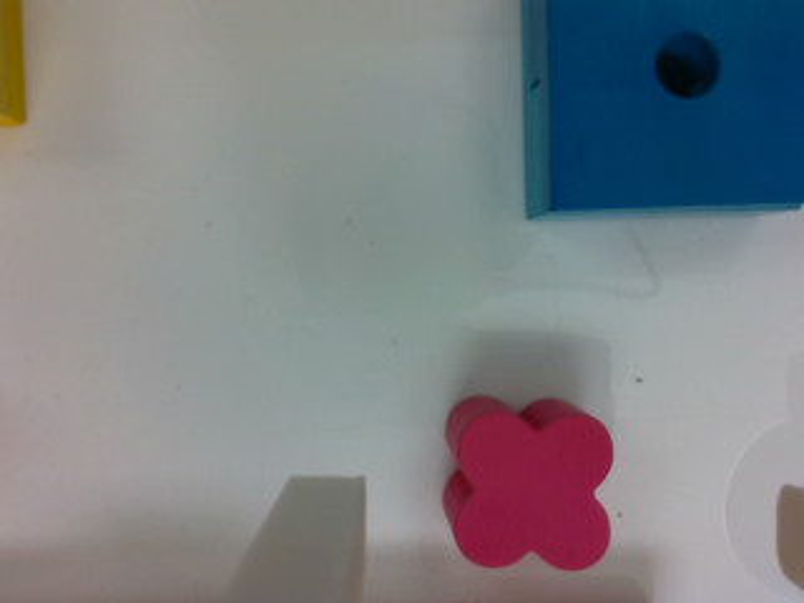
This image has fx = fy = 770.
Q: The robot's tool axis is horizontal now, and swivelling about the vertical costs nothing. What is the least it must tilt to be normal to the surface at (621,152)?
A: 89°
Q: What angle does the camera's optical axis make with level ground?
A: 87°
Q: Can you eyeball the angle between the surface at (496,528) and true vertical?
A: 89°
